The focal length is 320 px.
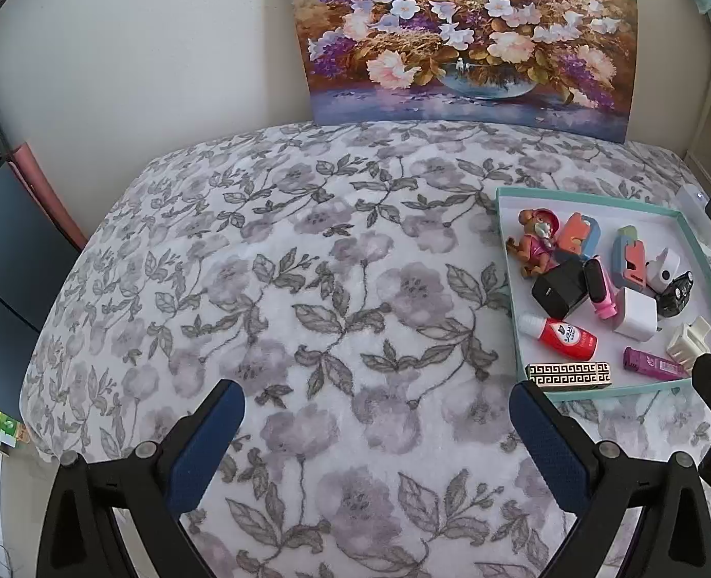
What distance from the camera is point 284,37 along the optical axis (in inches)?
18.04

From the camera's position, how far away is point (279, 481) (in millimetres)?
219

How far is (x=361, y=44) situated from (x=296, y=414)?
0.542 metres

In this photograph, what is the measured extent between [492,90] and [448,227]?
0.303 m

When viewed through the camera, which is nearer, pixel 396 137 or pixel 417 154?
pixel 417 154

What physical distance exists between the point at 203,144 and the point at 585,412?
2.763 feet

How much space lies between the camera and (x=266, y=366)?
0.282 metres

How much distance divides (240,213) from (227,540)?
1.322 ft

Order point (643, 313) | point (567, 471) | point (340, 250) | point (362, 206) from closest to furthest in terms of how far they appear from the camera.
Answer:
1. point (567, 471)
2. point (643, 313)
3. point (340, 250)
4. point (362, 206)

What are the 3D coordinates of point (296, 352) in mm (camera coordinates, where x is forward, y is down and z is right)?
(285, 59, -55)

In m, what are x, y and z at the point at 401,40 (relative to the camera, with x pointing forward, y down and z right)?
(0.393, -0.406, 0.067)

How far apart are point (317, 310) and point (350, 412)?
0.350 feet

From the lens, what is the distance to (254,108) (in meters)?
0.591

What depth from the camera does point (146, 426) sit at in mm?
263

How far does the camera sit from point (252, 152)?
0.536 m

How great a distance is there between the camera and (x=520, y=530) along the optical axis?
6.25 inches

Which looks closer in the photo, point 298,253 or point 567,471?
point 567,471

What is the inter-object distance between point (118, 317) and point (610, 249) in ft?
2.141

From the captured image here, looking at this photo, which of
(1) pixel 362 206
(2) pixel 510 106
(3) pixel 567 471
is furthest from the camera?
(2) pixel 510 106

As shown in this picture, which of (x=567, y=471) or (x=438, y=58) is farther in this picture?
(x=438, y=58)

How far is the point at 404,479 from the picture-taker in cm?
20.5

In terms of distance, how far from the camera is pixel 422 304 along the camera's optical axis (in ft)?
0.948

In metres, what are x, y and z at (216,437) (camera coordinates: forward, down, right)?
(0.086, 0.047, -0.045)
